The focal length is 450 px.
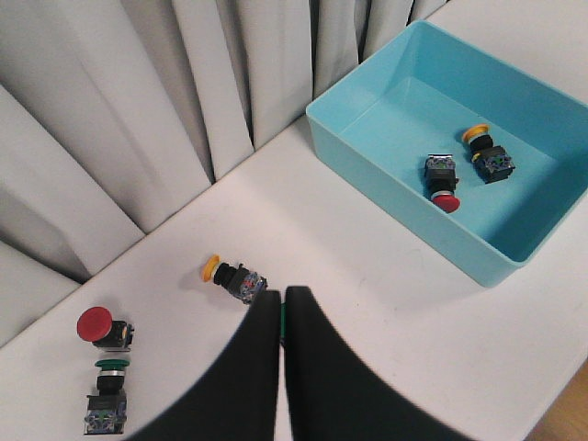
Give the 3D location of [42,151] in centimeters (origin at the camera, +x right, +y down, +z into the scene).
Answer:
(-22.5, -4.4, 40.7)

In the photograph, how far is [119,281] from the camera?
0.598m

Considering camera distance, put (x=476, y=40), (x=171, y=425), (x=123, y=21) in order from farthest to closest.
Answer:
(x=476, y=40), (x=123, y=21), (x=171, y=425)

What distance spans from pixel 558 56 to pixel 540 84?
0.205 meters

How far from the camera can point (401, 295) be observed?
1.824 feet

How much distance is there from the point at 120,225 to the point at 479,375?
45.9 cm

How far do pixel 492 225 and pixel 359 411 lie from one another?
57.4 cm

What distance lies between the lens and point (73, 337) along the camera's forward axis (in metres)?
0.563

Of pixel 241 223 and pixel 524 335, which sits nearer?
pixel 524 335

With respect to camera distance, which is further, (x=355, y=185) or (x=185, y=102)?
(x=355, y=185)

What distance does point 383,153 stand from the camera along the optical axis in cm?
65.7

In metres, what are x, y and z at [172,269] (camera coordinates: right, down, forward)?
(-0.162, 0.092, 0.601)

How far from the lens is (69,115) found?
16.79 inches

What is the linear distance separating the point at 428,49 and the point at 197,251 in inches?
17.49

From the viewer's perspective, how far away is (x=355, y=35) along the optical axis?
2.155 feet

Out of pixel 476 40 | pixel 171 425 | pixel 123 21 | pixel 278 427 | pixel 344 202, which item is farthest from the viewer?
pixel 476 40

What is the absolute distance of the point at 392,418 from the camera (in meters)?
0.063

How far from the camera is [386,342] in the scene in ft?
1.741

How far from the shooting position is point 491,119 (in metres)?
0.660

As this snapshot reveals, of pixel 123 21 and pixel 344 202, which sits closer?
pixel 123 21

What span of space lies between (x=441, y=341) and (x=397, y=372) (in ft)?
0.208

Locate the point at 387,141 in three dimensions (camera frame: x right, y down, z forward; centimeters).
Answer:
(13.7, -8.8, 66.7)

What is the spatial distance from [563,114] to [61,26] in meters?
0.555
